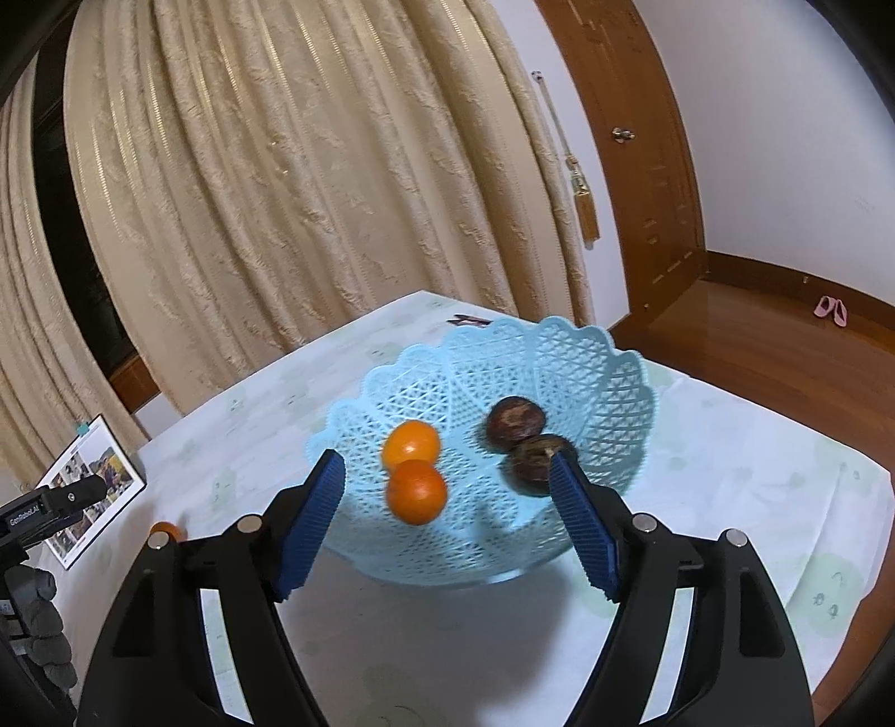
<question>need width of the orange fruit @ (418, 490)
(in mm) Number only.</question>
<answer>36</answer>
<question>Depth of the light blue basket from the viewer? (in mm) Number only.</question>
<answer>178</answer>
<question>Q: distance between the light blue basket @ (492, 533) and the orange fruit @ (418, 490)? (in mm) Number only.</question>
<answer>50</answer>
